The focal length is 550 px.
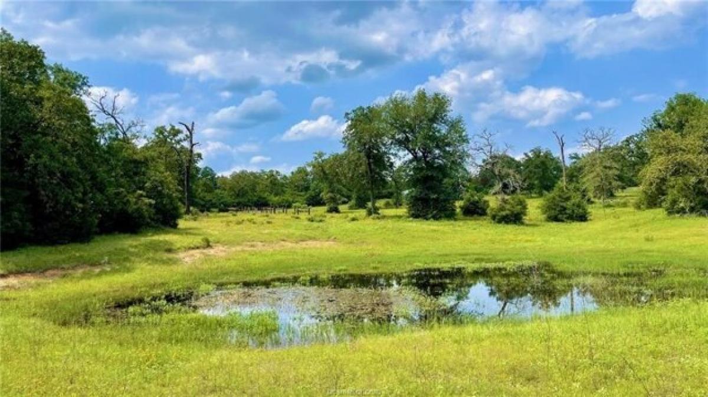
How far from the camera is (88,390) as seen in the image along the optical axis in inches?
372

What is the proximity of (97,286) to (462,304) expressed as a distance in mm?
14548

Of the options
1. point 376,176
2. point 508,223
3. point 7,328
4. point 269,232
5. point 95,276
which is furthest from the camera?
point 376,176

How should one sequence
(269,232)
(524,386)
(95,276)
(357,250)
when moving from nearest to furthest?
(524,386), (95,276), (357,250), (269,232)

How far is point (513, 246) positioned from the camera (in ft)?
117

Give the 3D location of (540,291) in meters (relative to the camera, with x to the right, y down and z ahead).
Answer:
(7.12, 3.54, 20.91)

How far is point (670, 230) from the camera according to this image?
37656 millimetres

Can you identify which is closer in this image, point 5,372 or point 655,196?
point 5,372

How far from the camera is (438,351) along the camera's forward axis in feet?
37.3

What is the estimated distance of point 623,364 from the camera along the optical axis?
1004 centimetres

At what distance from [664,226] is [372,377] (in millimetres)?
38385

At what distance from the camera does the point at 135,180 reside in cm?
4472

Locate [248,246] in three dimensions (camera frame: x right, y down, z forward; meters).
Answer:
(-6.77, 3.11, 35.12)

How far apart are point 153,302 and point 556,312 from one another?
45.7 ft

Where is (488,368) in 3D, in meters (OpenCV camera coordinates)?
(2.48, 3.15, 10.09)

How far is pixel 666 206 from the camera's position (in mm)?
46625

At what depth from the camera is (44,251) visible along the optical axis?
92.3ft

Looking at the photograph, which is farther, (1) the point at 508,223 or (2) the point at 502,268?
(1) the point at 508,223

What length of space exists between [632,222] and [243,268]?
31795 mm

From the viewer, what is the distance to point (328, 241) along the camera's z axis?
129 feet

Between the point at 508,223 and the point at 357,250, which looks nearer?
the point at 357,250

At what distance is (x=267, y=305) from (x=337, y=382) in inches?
402

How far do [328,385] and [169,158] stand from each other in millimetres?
72248
